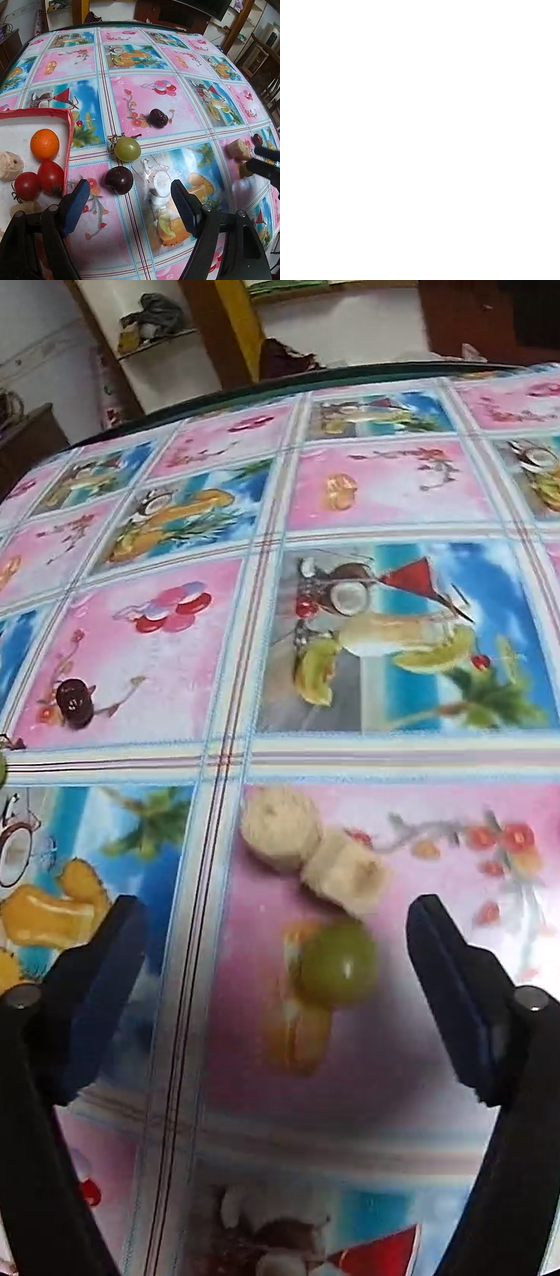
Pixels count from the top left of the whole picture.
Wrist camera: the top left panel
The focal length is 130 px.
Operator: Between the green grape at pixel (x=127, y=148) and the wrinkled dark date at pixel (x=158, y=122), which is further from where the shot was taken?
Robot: The wrinkled dark date is deeper.
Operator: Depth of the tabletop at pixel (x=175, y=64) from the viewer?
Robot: Depth: 26.0 centimetres.
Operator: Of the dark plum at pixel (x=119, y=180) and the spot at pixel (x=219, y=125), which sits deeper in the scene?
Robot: Probably the spot at pixel (x=219, y=125).
